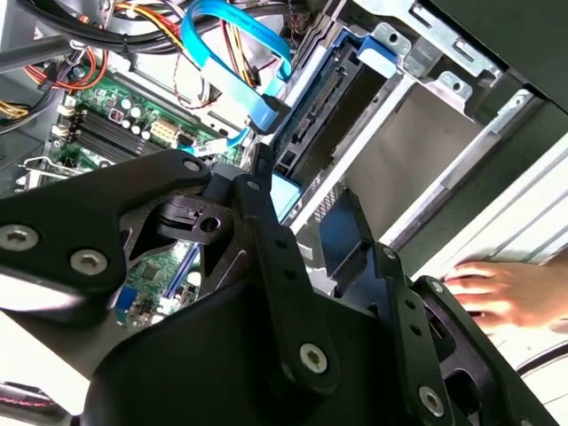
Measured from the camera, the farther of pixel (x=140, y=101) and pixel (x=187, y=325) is pixel (x=140, y=101).
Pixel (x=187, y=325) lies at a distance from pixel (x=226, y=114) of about 27 cm.
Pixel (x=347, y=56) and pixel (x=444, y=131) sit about 8 cm from each other.
